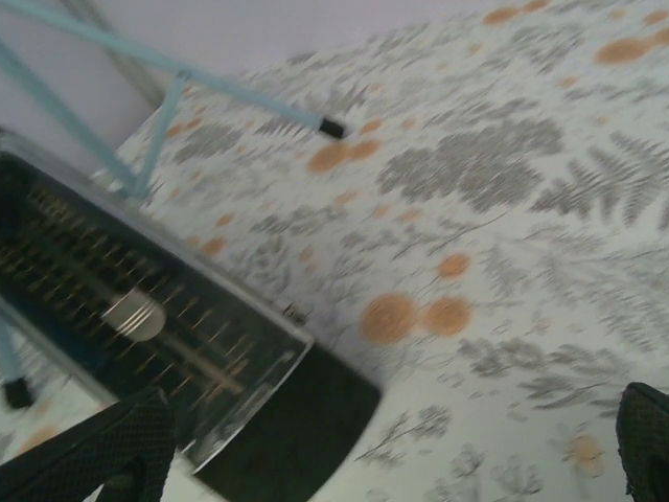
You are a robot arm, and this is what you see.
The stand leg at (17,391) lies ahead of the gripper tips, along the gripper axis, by 7.9 inches.
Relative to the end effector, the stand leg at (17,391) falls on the left.
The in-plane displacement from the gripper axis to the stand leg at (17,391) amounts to 12.3 inches to the left and 7.3 inches down.
